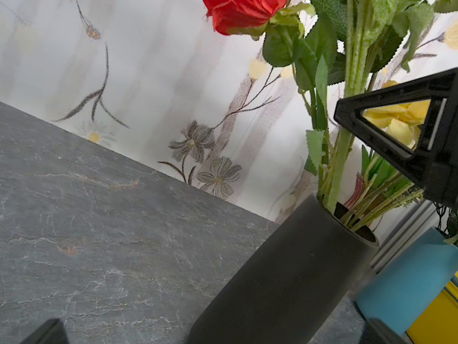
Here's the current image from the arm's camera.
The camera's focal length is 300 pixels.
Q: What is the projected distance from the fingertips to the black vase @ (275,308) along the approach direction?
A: approximately 0.115 metres
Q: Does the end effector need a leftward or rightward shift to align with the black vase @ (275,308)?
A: right
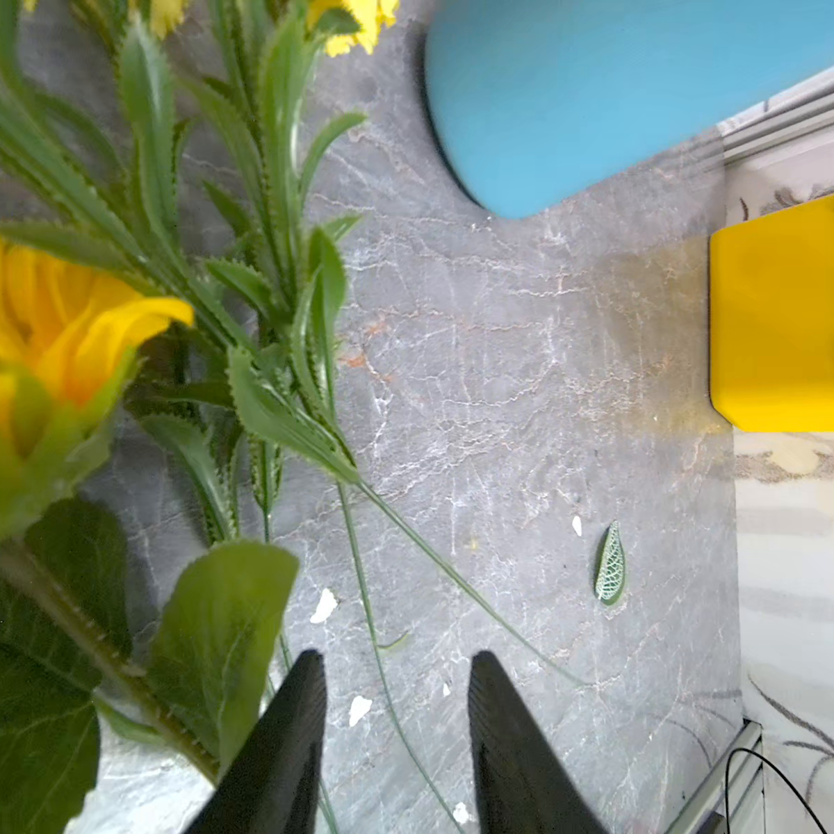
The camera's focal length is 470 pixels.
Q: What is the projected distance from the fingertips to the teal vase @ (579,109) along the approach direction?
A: approximately 0.141 metres
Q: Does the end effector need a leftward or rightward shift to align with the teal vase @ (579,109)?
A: right
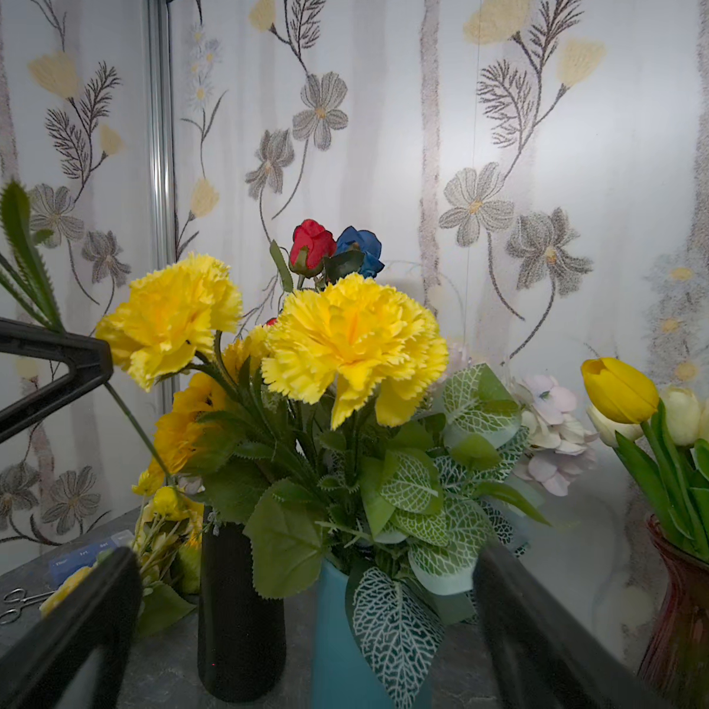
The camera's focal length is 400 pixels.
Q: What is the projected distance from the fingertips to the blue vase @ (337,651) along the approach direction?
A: approximately 0.097 metres
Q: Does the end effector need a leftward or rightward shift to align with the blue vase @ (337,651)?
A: right
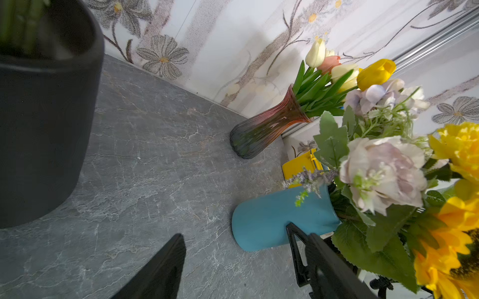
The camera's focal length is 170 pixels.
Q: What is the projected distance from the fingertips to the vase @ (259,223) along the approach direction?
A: approximately 0.151 metres
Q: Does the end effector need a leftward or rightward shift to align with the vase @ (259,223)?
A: right
